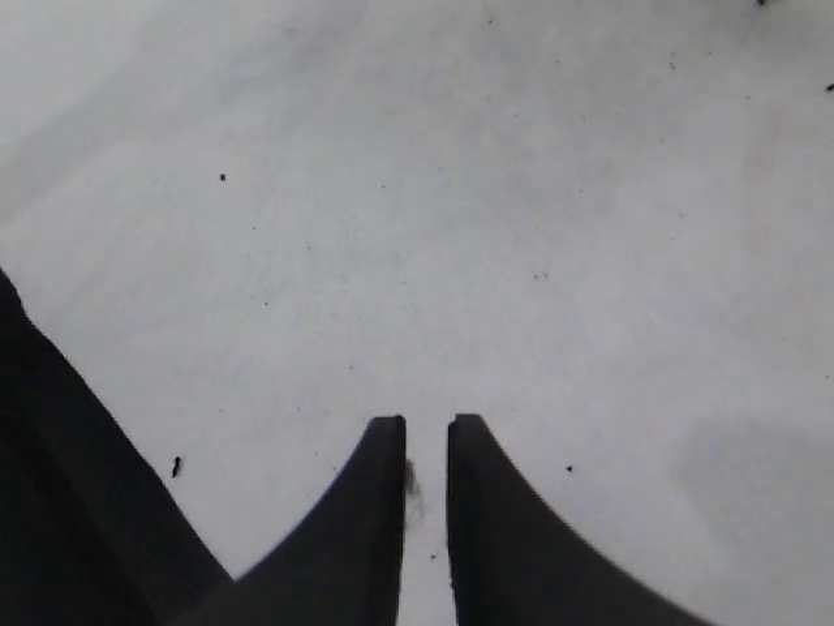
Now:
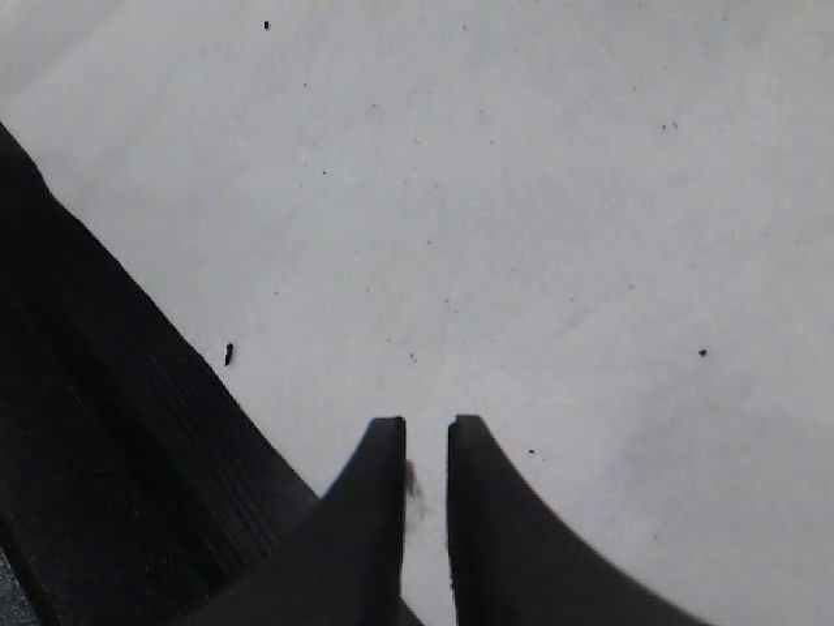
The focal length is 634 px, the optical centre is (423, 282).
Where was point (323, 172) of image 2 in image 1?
[265, 302]
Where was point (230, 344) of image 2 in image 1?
[177, 458]
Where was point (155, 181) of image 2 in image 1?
[120, 307]
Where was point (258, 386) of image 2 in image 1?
[201, 496]
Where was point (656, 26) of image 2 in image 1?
[530, 192]
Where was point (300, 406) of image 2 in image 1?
[236, 514]
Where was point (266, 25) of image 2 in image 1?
[223, 174]
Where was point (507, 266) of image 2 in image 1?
[414, 388]
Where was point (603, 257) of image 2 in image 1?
[490, 381]
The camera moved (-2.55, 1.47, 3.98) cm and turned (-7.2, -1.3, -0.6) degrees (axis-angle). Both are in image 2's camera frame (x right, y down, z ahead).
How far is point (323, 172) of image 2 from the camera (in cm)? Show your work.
Match in image 1: (265, 302)
Lens distortion: small
Corrected for the turn = (265, 302) rotated by (7.2, 1.3, 0.6) degrees = (280, 221)
Parallax in y = 221 - 172 = 49 px
Pixels from centre = 221 - 282 = -61 px
Depth = (focal length * move down - pixels from centre * move ahead) / parallax = (634 * 1.47 - (-61) * 3.98) / 49 = (931.98 - (-242.78)) / 49 = 1174.76 / 49 = 24.0 cm
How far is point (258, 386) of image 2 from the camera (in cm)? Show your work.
Match in image 1: (201, 496)
Lens distortion: small
Corrected for the turn = (201, 496) rotated by (7.2, 1.3, 0.6) degrees = (222, 407)
Parallax in x = 222 - 258 = -36 px
Pixels from centre = 222 - 423 = -201 px
Depth = (focal length * move right - pixels from centre * move ahead) / parallax = (634 * (-2.55) - (-201) * 3.98) / (-36) = (-1616.7 - (-799.98)) / (-36) = -816.72 / (-36) = 22.7 cm
